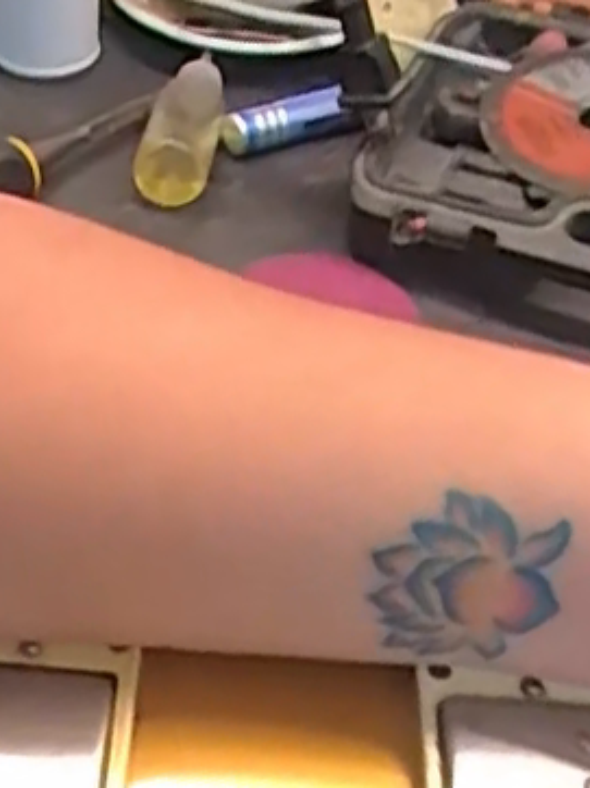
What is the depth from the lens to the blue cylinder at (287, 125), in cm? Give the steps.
Edges: (221, 143), (346, 108)
True size parallel to the image plane ≈ 5.4 cm
Apparent size = √((346 − 221)² + (143 − 108)²) = 130 px
Focal length ≈ 1220 px
Depth = focal length × true size ÷ apparent size = 1220 × 5.4 ÷ 130 = 50.7 cm
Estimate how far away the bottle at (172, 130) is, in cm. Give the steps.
Edges: (204, 53), (161, 208)
True size parallel to the image plane ≈ 6.5 cm
Apparent size = √((204 − 161)² + (208 − 53)²) = 161 px
Depth = focal length × true size ÷ apparent size = 1220 × 6.5 ÷ 161 = 49.3 cm
